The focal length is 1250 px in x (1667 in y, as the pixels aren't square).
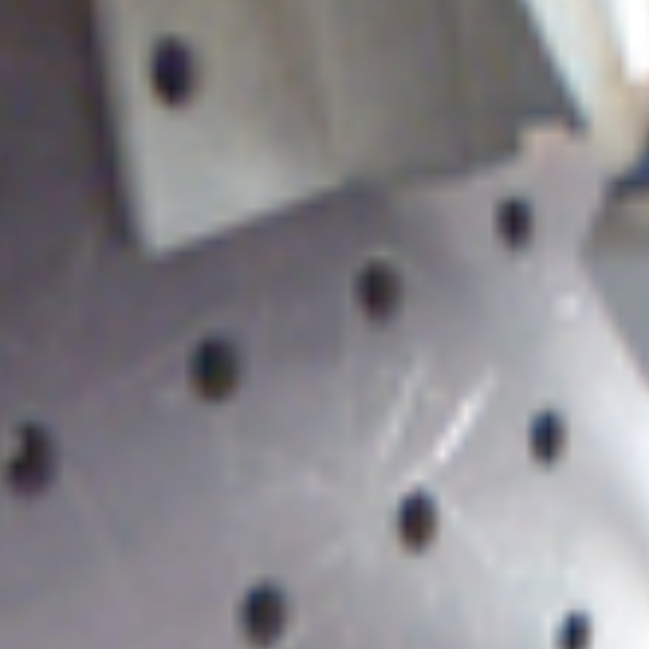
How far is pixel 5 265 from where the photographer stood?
0.132m

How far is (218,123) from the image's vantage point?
140mm

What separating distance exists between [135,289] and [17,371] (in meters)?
0.016

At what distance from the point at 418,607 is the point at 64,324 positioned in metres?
0.058

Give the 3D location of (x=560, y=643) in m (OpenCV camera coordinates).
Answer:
(0.036, 0.038, 0.189)

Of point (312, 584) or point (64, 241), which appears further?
point (312, 584)

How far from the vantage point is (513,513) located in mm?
173

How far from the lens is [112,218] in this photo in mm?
138

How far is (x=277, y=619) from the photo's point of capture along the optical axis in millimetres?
157

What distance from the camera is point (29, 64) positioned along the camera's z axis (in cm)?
13.2

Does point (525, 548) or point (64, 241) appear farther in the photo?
point (525, 548)

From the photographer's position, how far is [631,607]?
0.188 m

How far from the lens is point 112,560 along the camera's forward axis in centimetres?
14.1

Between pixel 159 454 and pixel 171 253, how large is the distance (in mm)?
18

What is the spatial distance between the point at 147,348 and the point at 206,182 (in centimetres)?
1.6

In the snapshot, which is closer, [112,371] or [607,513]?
[112,371]

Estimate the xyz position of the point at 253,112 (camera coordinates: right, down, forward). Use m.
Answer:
(-0.008, -0.018, 0.143)

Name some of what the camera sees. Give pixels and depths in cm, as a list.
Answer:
- grey clip [289,29]: 14.5 cm
